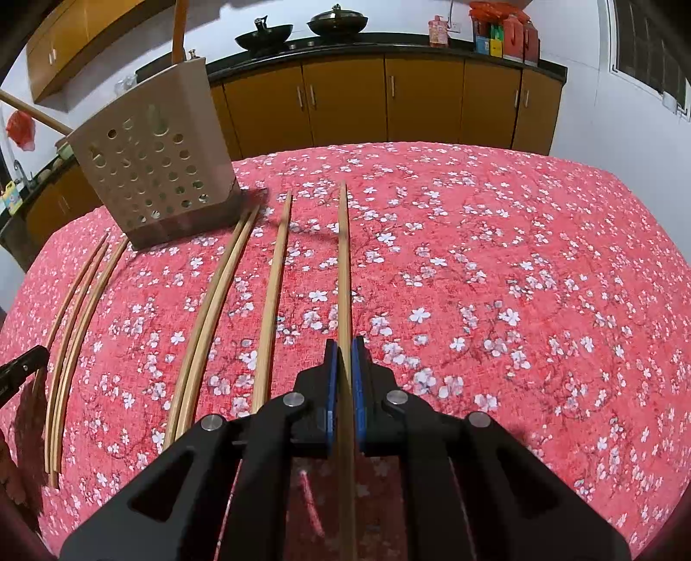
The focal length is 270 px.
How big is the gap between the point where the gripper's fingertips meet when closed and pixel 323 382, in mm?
41

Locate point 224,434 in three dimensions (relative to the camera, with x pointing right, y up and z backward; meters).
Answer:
(-0.035, -0.044, -0.062)

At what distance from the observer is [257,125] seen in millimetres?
1099

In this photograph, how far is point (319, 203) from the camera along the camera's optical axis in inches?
8.67

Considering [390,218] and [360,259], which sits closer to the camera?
[360,259]

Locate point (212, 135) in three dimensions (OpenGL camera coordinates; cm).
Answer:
(-10.5, 11.5, -17.0)

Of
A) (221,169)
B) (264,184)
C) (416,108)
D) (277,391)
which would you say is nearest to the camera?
(277,391)

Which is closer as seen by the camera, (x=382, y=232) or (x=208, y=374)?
(x=208, y=374)

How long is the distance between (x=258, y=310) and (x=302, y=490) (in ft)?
0.336

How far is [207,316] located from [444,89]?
1.434 m

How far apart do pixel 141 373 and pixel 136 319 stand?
4.8 centimetres

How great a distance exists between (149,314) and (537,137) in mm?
1948

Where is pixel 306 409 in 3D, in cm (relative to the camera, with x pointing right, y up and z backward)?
(-1.2, -4.0, -7.6)

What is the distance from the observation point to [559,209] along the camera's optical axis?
20.4 cm

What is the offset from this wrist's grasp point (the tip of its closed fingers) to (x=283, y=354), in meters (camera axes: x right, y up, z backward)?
(-0.033, -0.002, -0.004)

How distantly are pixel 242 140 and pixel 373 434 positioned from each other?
142.0 cm

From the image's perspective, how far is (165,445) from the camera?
9.5 cm

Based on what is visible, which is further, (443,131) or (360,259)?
(443,131)

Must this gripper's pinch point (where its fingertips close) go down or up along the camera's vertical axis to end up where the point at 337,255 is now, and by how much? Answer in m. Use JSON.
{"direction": "up", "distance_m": 0.053}

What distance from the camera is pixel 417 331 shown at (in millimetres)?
135

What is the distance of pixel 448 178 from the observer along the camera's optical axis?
0.238 meters

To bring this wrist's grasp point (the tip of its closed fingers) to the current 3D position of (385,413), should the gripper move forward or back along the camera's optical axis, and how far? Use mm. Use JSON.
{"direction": "back", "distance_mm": 54}

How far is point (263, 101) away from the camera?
3.310 feet

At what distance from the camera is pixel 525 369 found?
112 millimetres

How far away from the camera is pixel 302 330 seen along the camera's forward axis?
0.141m

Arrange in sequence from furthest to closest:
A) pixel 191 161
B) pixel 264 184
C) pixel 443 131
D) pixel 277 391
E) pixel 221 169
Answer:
pixel 443 131 → pixel 264 184 → pixel 221 169 → pixel 191 161 → pixel 277 391

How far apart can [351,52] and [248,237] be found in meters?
1.201
